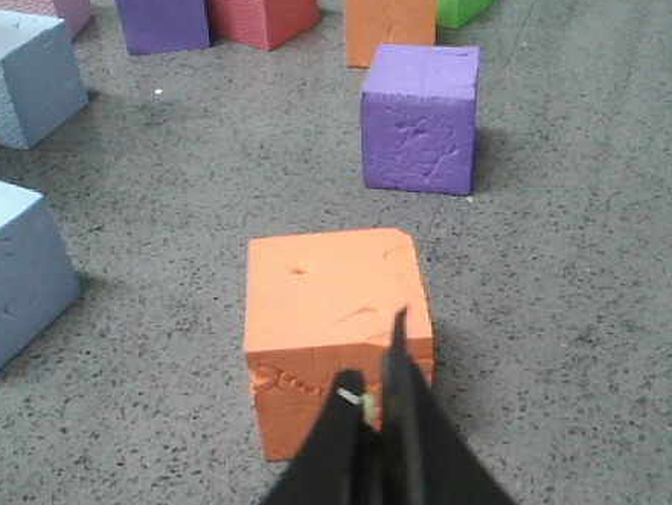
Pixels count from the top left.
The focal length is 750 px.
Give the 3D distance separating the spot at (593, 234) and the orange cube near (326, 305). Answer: 7.0 inches
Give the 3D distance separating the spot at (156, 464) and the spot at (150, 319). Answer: 3.1 inches
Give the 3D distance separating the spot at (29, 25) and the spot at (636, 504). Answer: 16.5 inches
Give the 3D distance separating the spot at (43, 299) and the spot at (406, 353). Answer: 10.3 inches
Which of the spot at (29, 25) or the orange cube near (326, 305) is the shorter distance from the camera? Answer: The orange cube near (326, 305)
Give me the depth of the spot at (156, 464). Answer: 11.3 inches
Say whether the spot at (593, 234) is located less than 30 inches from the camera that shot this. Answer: Yes
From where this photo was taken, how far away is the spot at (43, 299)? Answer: 13.3 inches
